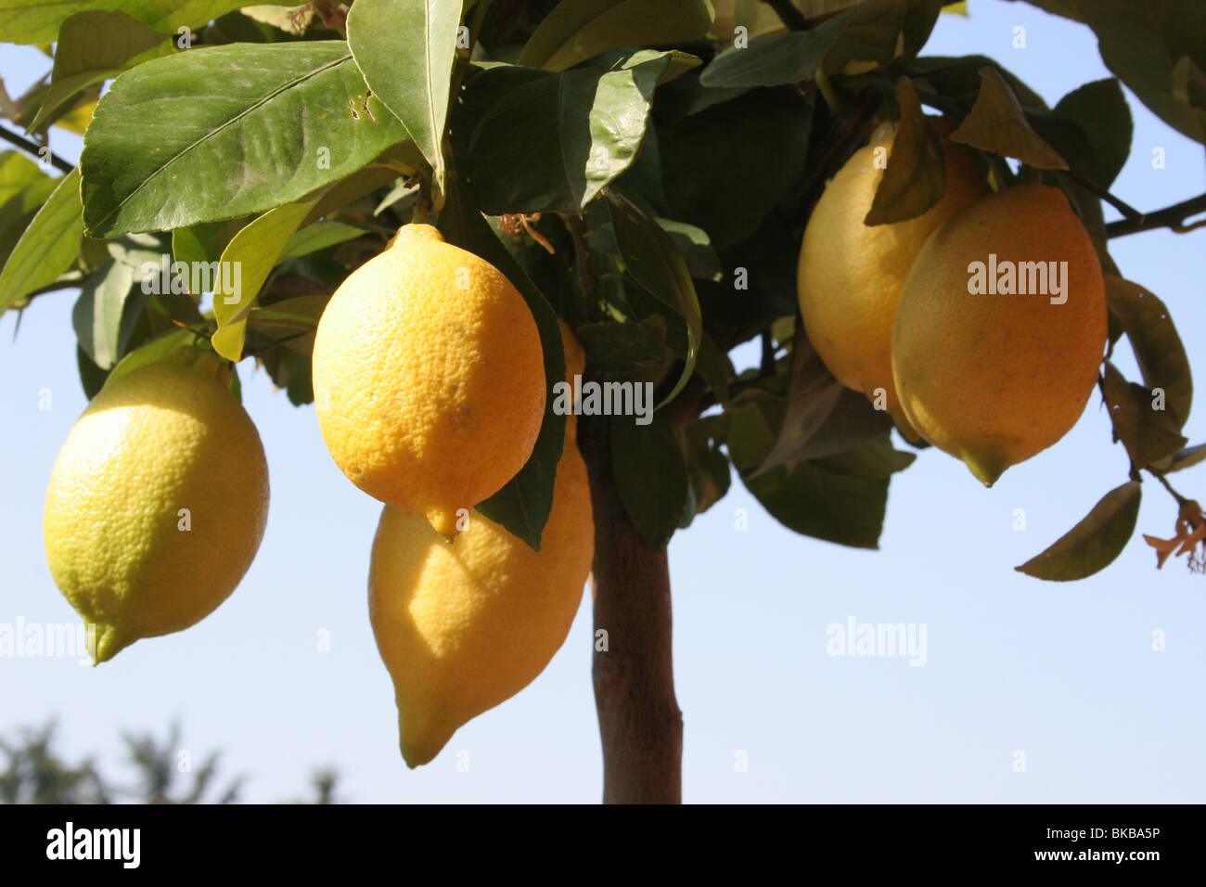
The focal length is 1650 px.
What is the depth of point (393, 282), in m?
0.334
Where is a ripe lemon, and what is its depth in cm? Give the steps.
Location: (474, 607)
Edge pixels: (398, 723), (579, 350)
Span in the image = sqrt((579 - 398)^2 + (723 - 350)^2) = 415 px
Actual span: about 10.4 cm
Depth = focal length * actual span / span in the image = 1650 * 10.4 / 415 = 41.3 cm
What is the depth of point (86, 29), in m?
0.397
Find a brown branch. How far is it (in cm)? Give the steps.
Location: (630, 647)
Edge pixels: (604, 422), (651, 803)
Span in the image = sqrt((651 - 604)^2 + (803 - 422)^2) = 384 px
Actual span: about 12.3 cm
Depth = focal length * actual span / span in the image = 1650 * 12.3 / 384 = 52.9 cm
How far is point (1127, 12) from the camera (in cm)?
44.7
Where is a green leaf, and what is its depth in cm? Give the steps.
Location: (544, 456)
Edge pixels: (450, 171), (537, 546)
Span in the image = sqrt((537 - 450)^2 + (546 - 171)^2) = 385 px
Actual span: about 8.8 cm
Depth = focal length * actual span / span in the image = 1650 * 8.8 / 385 = 37.7 cm
